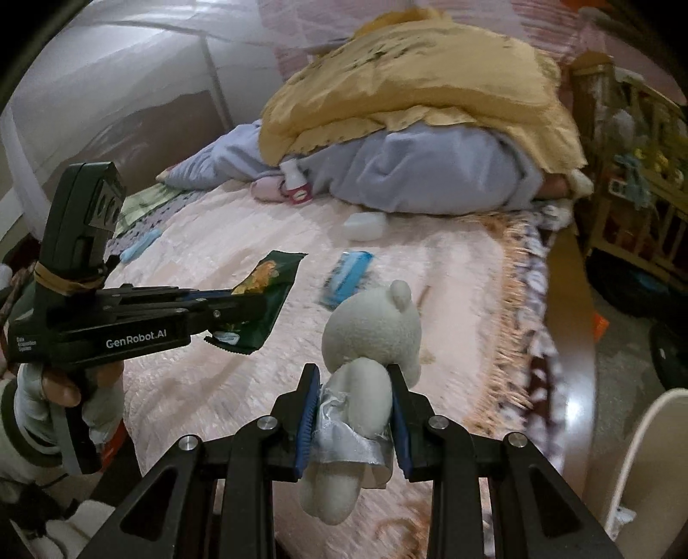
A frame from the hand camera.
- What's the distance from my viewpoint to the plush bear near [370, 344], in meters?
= 0.115
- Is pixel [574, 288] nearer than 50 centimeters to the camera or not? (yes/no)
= Yes
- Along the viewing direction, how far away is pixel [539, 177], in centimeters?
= 24.0
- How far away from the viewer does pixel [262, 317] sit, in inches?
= 7.1
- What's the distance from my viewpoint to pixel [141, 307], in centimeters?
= 11.1
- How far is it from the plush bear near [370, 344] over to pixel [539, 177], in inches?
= 12.6
